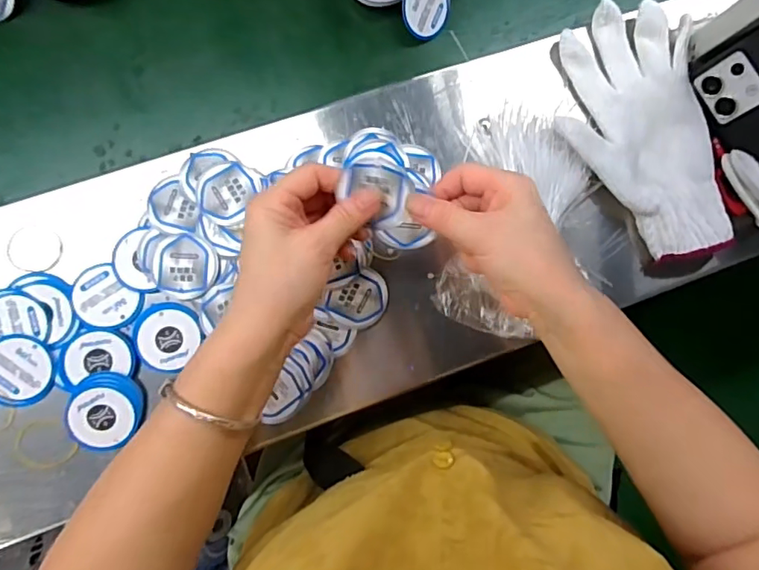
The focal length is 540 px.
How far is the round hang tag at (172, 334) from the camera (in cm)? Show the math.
Edge pixels: (168, 302), (168, 374)
Real size ≈ 5.4 cm
Apparent size = 374 − 302 = 72 px
Distance from the camera = focal length × real size ÷ apparent size = 540 × 5.4 ÷ 72 = 40.5 cm
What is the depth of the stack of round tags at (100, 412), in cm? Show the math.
Edge pixels: (65, 412), (145, 412)
Real size ≈ 5.8 cm
Apparent size = 145 − 65 = 80 px
Distance from the camera = focal length × real size ÷ apparent size = 540 × 5.8 ÷ 80 = 39.1 cm
